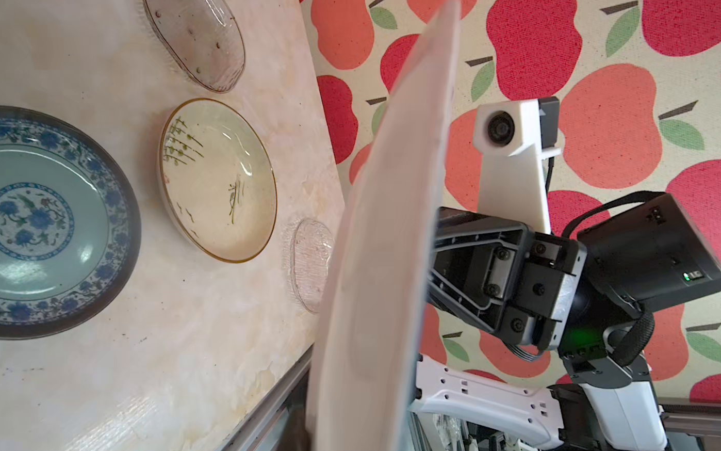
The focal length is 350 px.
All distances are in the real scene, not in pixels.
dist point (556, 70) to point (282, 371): 63.9 centimetres.
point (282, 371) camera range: 46.4 centimetres.
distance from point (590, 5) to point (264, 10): 52.9 centimetres.
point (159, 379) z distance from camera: 30.1 centimetres.
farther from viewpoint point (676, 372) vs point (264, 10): Point (676, 372).
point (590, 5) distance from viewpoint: 60.1 centimetres.
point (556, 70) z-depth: 63.5 centimetres.
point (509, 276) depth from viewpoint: 22.4 centimetres.
